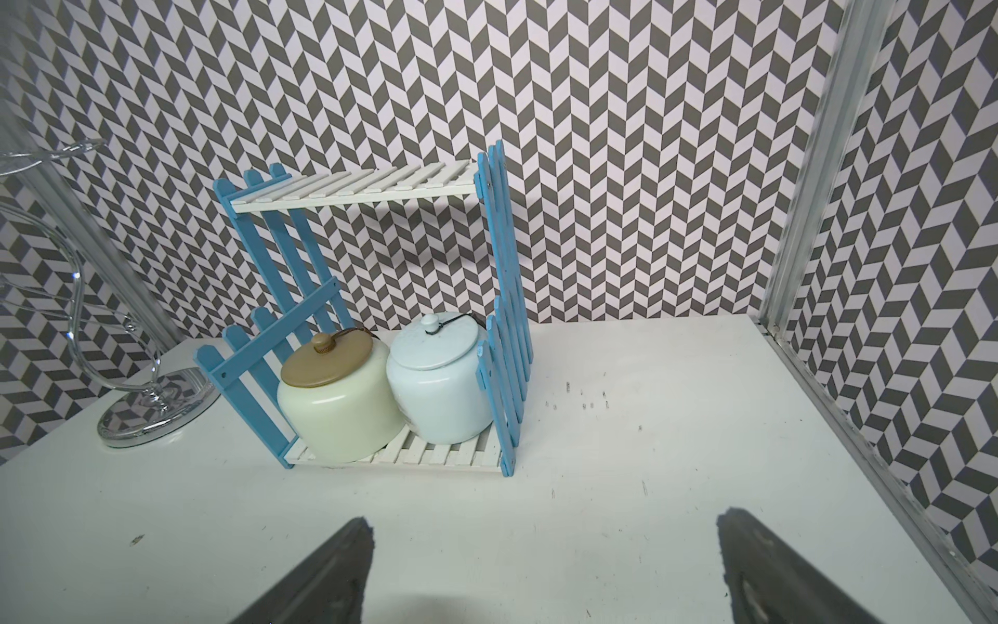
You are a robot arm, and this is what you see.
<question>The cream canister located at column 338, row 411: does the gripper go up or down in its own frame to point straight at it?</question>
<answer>For pointing at the cream canister located at column 338, row 411, the required vertical shift in the gripper frame is down.</answer>
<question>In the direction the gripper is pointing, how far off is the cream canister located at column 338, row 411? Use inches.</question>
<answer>The forward offset of the cream canister located at column 338, row 411 from the gripper's fingertips along the gripper's axis is 9.4 inches.</answer>
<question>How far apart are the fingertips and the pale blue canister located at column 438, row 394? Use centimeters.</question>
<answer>The separation between the fingertips and the pale blue canister located at column 438, row 394 measures 28.7 centimeters.</answer>
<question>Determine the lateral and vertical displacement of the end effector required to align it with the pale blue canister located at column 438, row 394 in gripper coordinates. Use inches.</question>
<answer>To center the pale blue canister located at column 438, row 394 on the tool axis, the gripper moves 3.7 inches to the left and 5.3 inches down.</answer>
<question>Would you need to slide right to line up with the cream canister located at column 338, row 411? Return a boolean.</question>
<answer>False</answer>
